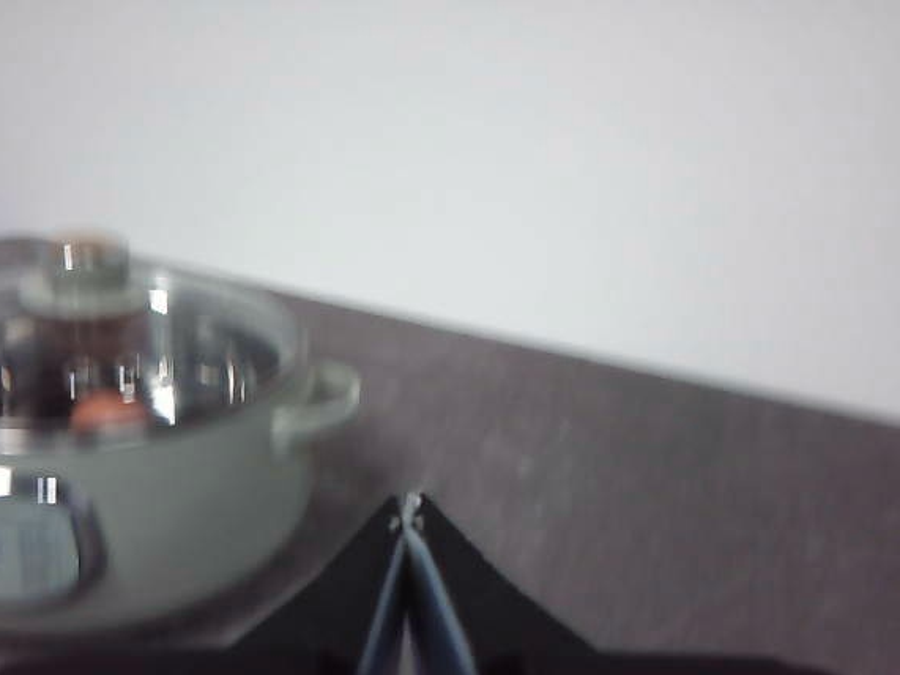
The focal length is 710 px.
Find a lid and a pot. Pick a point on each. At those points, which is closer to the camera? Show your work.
Lid: pixel (96, 335), depth ≈ 41.8 cm
Pot: pixel (40, 529), depth ≈ 31.8 cm
Depths: 31.8 < 41.8
Closer to the camera: pot
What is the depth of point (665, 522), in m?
0.525
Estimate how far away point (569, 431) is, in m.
0.639
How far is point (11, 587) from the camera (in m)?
0.326
